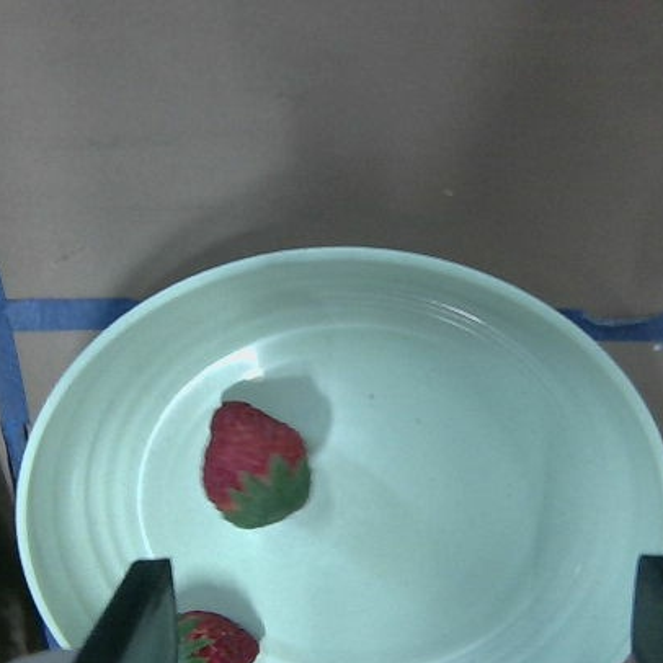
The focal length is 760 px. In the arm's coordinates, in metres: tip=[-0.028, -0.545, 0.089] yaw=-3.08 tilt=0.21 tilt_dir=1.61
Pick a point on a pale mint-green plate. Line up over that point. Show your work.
Pale mint-green plate: pixel (438, 608)
Where the gripper would land: (392, 413)
Offset right in the image ≈ 0.016 m
Offset up in the image ≈ -0.075 m
Image right, in the arm's axes = (cos(yaw), sin(yaw)) = (cos(-3.08), sin(-3.08)) = (-0.998, -0.062)
Image up, in the arm's axes = (-sin(yaw), cos(yaw)) = (0.062, -0.998)
Move = offset right × image right + offset up × image up = 0.016 × (-0.998, -0.062) + (-0.075) × (0.062, -0.998) = (-0.021, 0.074) m
Goal = tip + move = (-0.028, -0.545) + (-0.021, 0.074) = (-0.049, -0.471) m
Distance to move = √((-0.021)² + 0.074²) = 0.077 m
Already lined up (within 0.02 m)? 0.077 ≥ 0.02, so no
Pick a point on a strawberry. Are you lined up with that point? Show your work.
Strawberry: pixel (257, 466)
Where the gripper would land: (392, 413)
Offset right in the image ≈ -0.039 m
Offset up in the image ≈ -0.010 m
Image right, in the arm's axes = (cos(yaw), sin(yaw)) = (cos(-3.08), sin(-3.08)) = (-0.998, -0.062)
Image up, in the arm's axes = (-sin(yaw), cos(yaw)) = (0.062, -0.998)
Move = offset right × image right + offset up × image up = -0.039 × (-0.998, -0.062) + (-0.010) × (0.062, -0.998) = (0.038, 0.012) m
Goal = tip + move = (-0.028, -0.545) + (0.038, 0.012) = (0.010, -0.533) m
Distance to move = √(0.038² + 0.012²) = 0.040 m
Lined up (within 0.02 m)? 0.040 ≥ 0.02, so no
